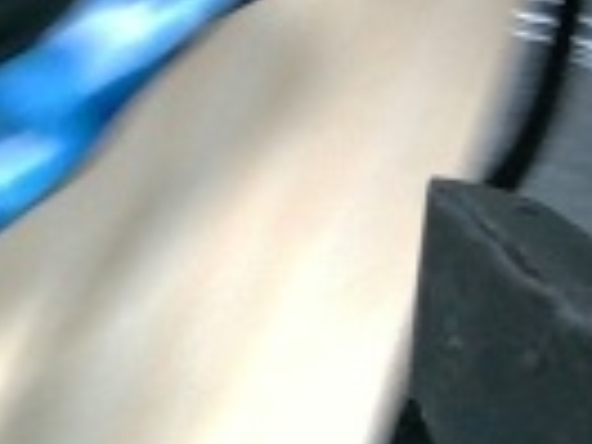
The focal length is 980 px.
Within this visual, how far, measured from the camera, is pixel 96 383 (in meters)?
0.145

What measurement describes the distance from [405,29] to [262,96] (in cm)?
4.0

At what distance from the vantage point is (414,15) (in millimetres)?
211

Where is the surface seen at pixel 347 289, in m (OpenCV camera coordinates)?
(0.008, 0.011, 0.170)

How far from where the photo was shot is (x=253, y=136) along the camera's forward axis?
18.0 cm

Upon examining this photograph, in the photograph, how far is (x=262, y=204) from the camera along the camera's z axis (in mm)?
173

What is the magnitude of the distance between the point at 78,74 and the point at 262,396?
0.187ft

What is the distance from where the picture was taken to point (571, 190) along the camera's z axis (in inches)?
49.40

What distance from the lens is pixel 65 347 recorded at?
146 mm

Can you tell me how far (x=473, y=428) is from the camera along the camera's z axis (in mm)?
96

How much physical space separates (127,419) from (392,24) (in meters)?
0.104

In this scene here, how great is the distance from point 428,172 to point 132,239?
0.060 meters

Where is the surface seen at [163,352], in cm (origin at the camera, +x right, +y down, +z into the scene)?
(-2.1, 2.0, 15.2)

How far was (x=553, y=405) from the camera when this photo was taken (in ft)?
0.274

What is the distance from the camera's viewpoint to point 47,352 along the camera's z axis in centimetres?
14.5

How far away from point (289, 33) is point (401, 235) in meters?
0.047

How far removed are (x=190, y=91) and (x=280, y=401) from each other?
0.197ft

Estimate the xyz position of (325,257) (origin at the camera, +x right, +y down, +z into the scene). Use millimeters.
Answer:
(4, 6, 171)
